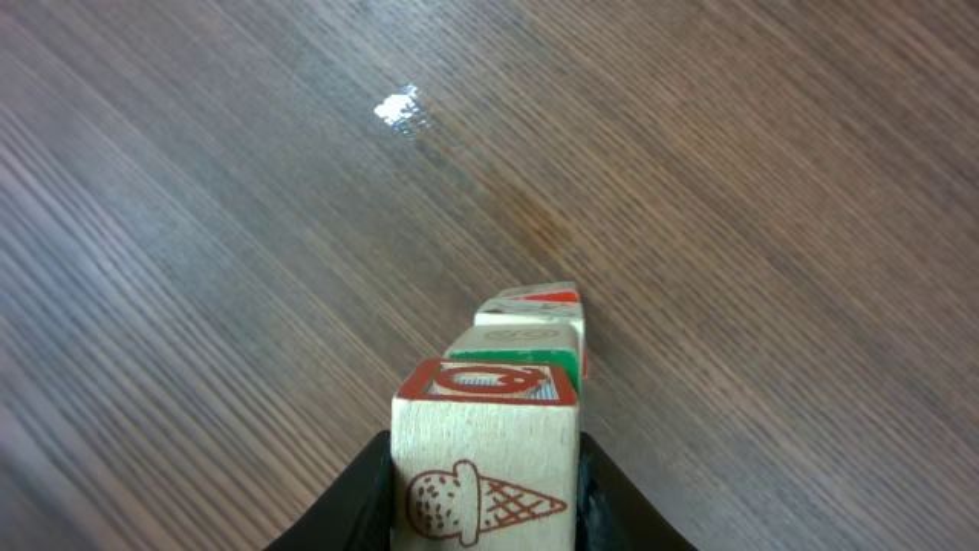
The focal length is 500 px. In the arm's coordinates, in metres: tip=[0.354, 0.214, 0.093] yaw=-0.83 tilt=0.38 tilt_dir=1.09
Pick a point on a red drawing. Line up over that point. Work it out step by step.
Red drawing: at (464, 504)
Spot straight below the gripper: (483, 456)
Error right in the picture ~ -0.001 m
Error up in the picture ~ -0.001 m
Picture right, in the arm's axes = (cos(yaw), sin(yaw)) = (cos(-0.83), sin(-0.83)) = (0.675, -0.738)
Picture up, in the arm's axes = (-sin(yaw), cos(yaw)) = (0.738, 0.675)
Move = error right * picture right + error up * picture up = -0.001 * (0.675, -0.738) + (-0.001) * (0.738, 0.675) = (-0.001, 0.000) m
New position = tip + move = (0.354, 0.214) + (-0.001, 0.000) = (0.353, 0.214) m
Length of the move = sqrt((-0.001)**2 + 0.000**2) = 0.001 m
Lined up before the move (within 0.02 m)? 0.001 < 0.02, so yes
